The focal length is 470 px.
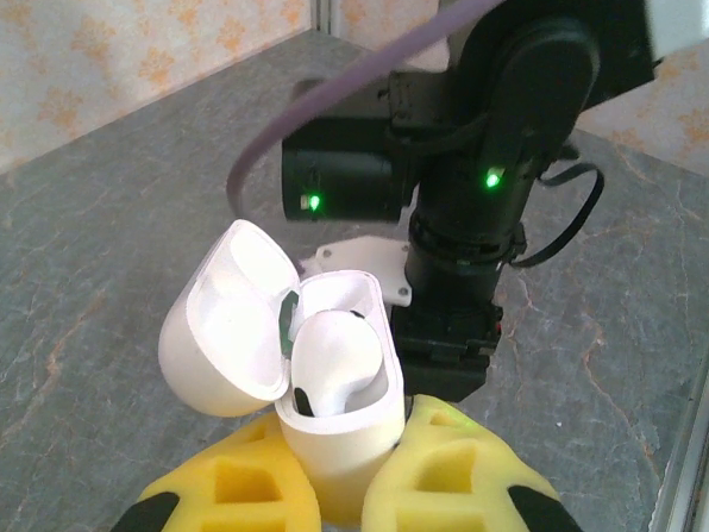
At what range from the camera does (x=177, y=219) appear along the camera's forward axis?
0.49 m

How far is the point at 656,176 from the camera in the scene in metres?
0.59

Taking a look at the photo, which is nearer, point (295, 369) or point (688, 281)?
point (295, 369)

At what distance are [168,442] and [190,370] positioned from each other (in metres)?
0.32

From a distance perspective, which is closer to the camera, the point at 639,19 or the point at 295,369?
the point at 295,369

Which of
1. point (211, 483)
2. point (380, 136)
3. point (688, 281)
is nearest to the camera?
point (211, 483)

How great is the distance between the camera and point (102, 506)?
310 millimetres

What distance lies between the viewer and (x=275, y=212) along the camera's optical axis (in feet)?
1.67

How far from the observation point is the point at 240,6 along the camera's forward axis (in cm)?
70.7

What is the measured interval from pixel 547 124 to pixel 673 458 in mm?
318

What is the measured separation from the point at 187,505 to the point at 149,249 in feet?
1.47

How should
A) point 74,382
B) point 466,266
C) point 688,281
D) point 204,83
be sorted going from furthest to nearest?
1. point 204,83
2. point 688,281
3. point 74,382
4. point 466,266

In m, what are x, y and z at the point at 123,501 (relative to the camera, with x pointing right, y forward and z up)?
(-0.158, 0.313, -0.161)

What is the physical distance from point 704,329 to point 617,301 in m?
0.08

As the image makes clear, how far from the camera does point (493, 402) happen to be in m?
0.38

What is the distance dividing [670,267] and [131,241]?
0.56m

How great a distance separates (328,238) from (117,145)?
31.1 centimetres

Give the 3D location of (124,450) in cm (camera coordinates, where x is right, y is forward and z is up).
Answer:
(-16.8, 33.5, -13.4)

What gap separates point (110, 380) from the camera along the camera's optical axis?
1.213 ft

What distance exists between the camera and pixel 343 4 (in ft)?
2.70

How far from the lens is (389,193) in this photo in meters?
0.22

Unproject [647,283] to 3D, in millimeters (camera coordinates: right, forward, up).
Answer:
(292, 472, -18)

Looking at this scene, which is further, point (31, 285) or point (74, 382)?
point (31, 285)
